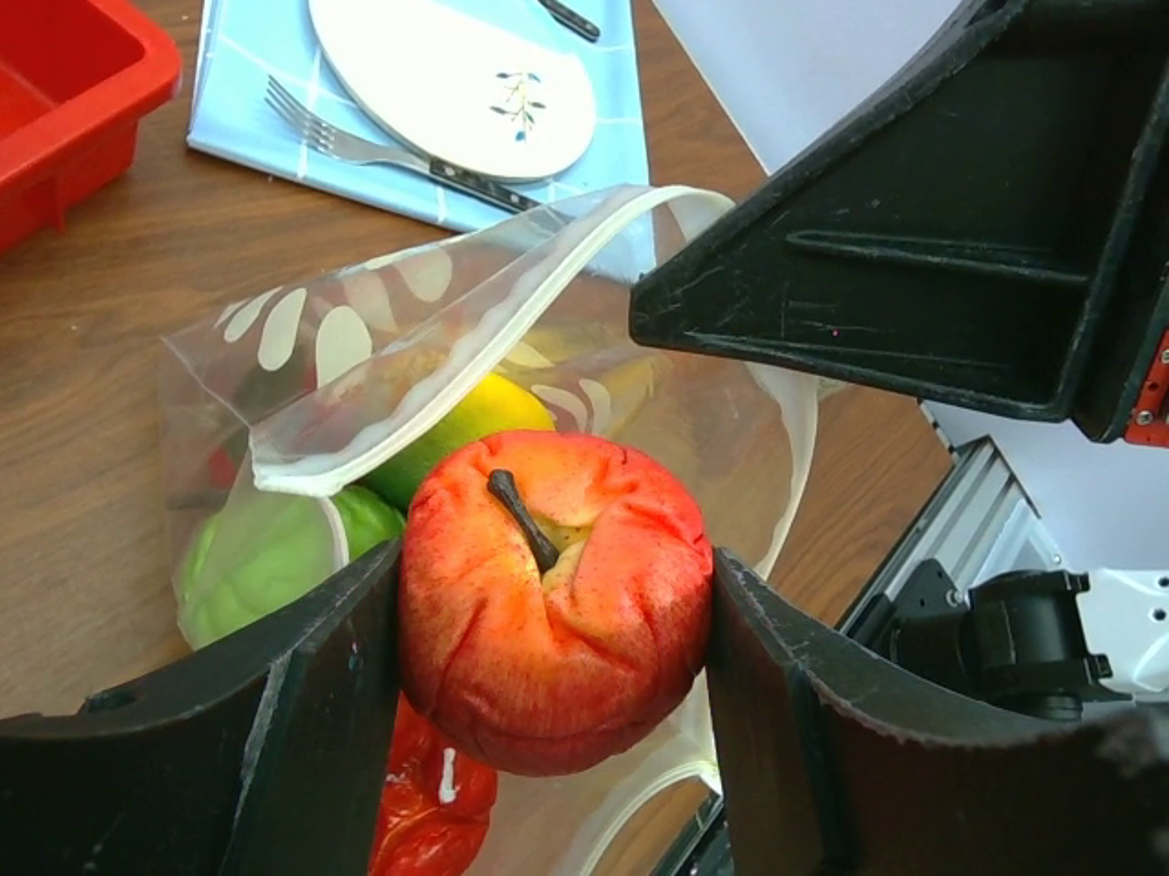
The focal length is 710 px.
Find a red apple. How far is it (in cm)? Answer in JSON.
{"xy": [585, 637], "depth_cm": 11.4}
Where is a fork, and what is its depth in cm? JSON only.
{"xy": [366, 146], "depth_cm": 43.1}
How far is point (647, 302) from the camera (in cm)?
14.4
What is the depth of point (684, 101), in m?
0.644
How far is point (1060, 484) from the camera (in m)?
0.692
